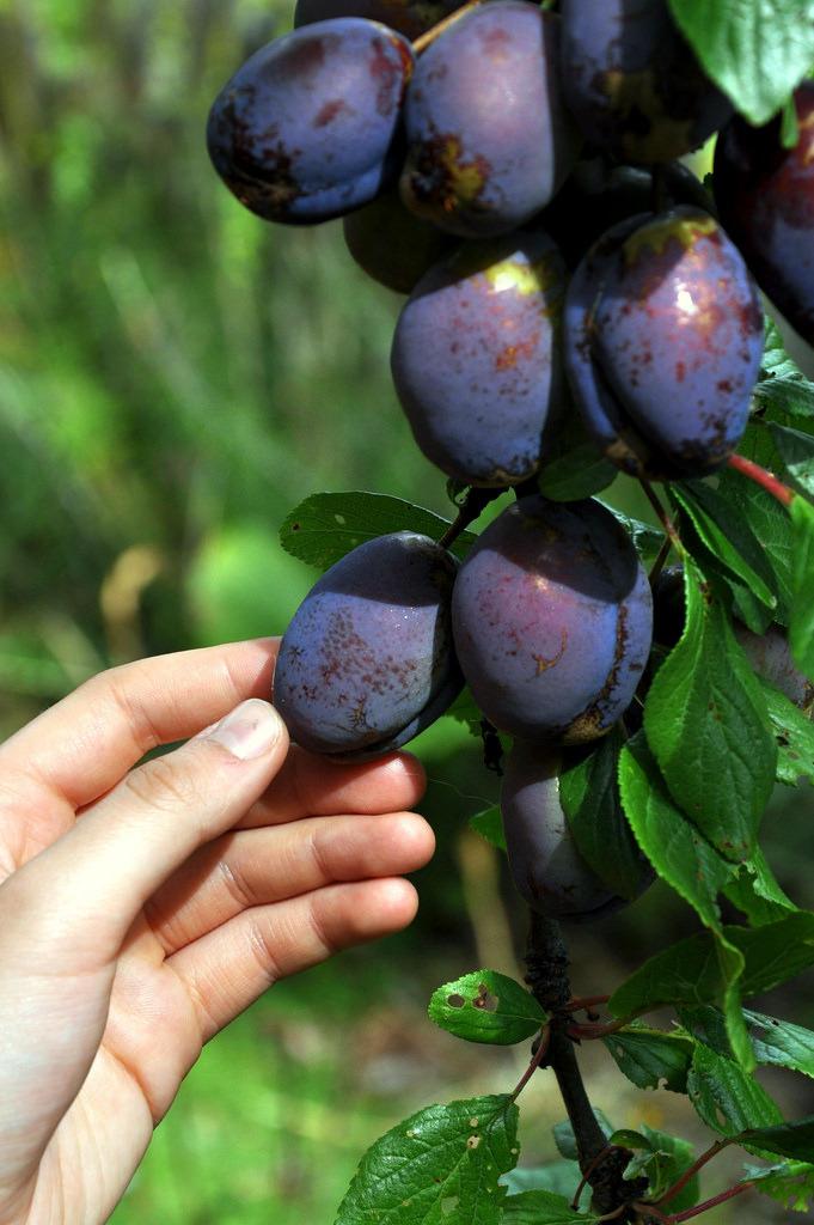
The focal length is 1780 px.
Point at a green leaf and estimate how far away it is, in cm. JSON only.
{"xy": [712, 729], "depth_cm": 34.3}
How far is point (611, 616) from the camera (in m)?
0.353
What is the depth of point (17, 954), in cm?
41.1
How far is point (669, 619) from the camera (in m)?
0.385
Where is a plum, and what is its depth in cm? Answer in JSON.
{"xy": [665, 343], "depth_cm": 31.2}
